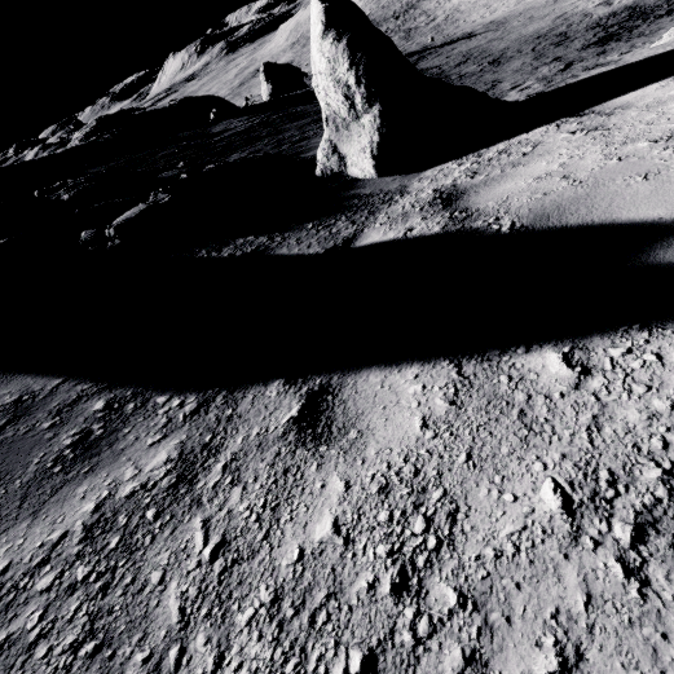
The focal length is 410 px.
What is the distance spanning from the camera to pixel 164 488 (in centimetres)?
194

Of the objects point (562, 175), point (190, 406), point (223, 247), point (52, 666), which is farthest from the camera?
point (223, 247)

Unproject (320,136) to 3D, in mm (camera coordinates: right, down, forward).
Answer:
(-409, -5273, 10825)

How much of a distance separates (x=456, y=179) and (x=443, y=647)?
14.2ft

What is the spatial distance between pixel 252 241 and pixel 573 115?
4015 mm

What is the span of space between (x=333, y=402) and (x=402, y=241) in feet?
6.03

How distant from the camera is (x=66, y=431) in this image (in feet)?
8.40

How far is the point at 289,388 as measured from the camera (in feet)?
7.22

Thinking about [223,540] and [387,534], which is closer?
[387,534]

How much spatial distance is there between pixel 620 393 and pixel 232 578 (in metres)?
1.44

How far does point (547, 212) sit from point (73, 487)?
10.2ft

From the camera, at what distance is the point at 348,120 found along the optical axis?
607 centimetres

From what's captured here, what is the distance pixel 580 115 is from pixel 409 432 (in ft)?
15.6

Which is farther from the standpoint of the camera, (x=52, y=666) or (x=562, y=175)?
(x=562, y=175)

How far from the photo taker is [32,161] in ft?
59.4

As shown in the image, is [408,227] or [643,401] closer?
[643,401]

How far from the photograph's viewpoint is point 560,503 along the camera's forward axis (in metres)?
1.14

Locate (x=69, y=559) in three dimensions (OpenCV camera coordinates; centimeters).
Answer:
(-106, 89, 175)

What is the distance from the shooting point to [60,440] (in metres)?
2.50

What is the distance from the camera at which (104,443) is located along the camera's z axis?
239 centimetres

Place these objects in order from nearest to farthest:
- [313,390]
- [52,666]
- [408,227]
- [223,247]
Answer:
1. [52,666]
2. [313,390]
3. [408,227]
4. [223,247]

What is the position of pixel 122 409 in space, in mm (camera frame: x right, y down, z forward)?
(-1300, 439, 2629)

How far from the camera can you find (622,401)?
131cm
